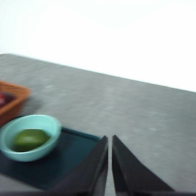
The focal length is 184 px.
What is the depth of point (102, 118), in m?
0.54
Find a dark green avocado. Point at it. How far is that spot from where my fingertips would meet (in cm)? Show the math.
Where the fingertips would meet: at (110, 141), depth ≈ 12.3 cm
Dark green avocado: at (31, 138), depth ≈ 39.5 cm
Ahead = object depth - fingertip depth = 39.5 - 12.3 = 27.2 cm
Right of the fingertips ≈ -16.7 cm
Down from the fingertips ≈ 5.9 cm
Straight-line distance = sqrt(ahead^2 + right^2 + down^2) = sqrt(27.2^2 + (-16.7)^2 + 5.9^2) = 32.5 cm
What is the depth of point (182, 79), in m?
0.69
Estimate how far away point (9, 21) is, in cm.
82.9
